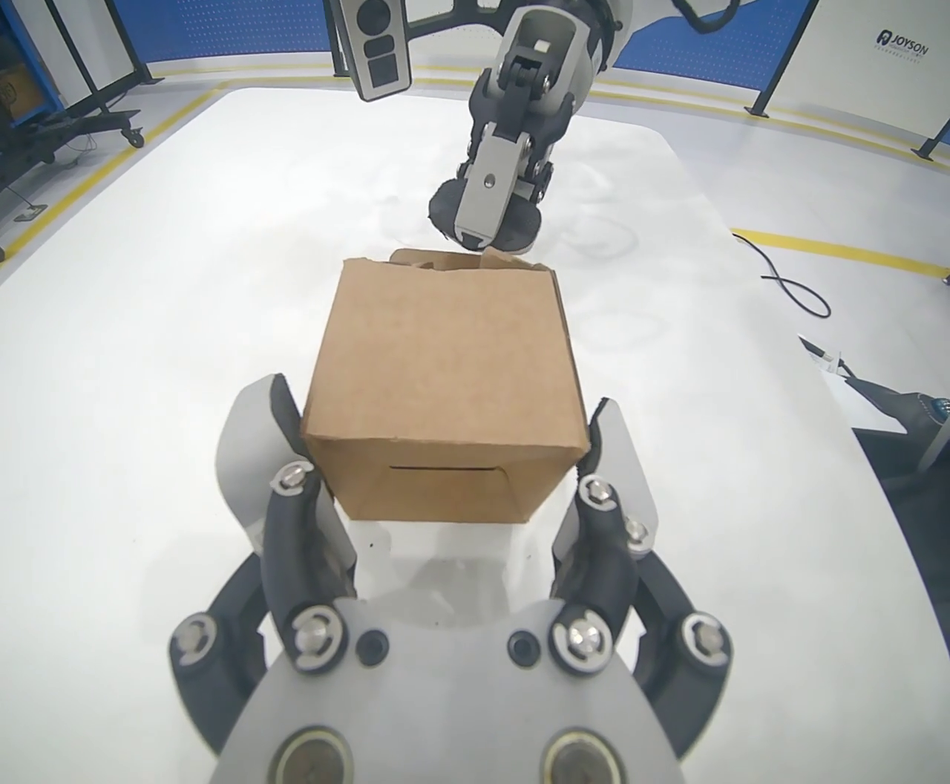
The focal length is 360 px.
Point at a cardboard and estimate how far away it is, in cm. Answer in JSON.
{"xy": [447, 407], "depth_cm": 9.6}
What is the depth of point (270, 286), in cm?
24.3
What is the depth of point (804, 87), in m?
2.177
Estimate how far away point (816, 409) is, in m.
0.211
